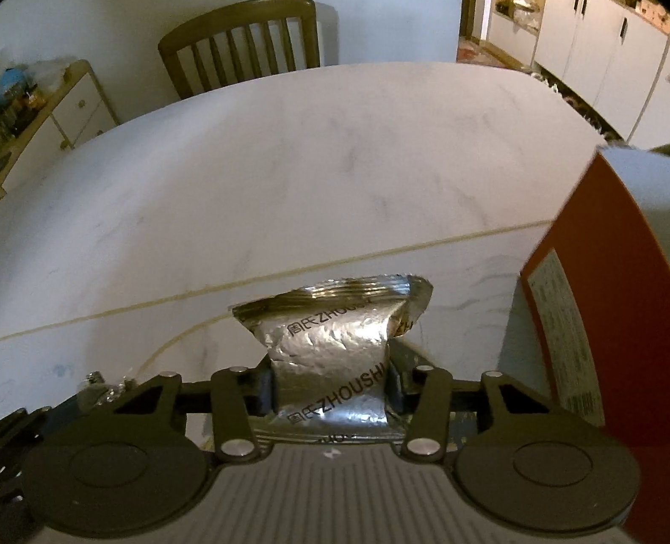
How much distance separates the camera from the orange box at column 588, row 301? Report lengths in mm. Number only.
115
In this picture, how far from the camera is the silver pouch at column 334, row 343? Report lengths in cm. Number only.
11.5
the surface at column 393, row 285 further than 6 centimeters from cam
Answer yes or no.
Yes
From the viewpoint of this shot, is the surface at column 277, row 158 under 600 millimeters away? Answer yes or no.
Yes
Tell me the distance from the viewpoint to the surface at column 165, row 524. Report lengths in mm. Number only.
32
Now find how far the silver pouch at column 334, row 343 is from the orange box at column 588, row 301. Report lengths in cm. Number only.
12.2
